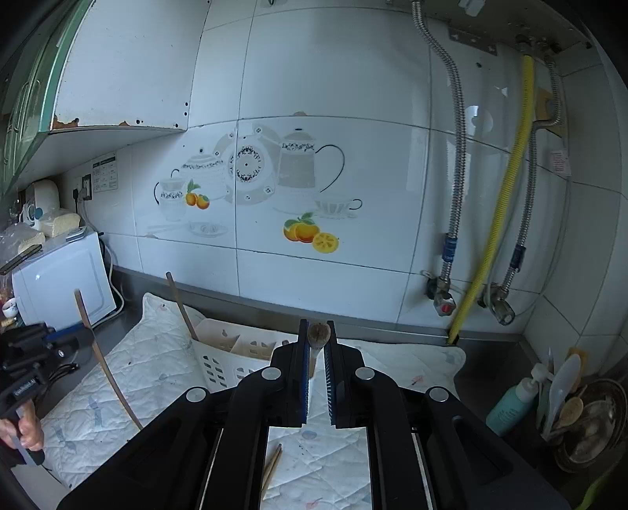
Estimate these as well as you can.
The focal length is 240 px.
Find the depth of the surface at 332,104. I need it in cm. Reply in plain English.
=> That's 33.0 cm.
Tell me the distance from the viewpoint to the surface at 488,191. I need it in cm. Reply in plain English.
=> I'd estimate 32.0 cm.
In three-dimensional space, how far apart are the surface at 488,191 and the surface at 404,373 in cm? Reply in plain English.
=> Around 38.7 cm.
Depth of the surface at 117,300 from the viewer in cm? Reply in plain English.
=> Estimated at 57.1 cm.
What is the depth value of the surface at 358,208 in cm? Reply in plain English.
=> 38.8 cm from the camera.
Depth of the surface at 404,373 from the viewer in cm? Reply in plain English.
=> That's 44.1 cm.
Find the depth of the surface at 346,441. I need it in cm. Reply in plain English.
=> It's 31.8 cm away.
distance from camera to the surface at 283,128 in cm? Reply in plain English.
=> The depth is 36.1 cm.
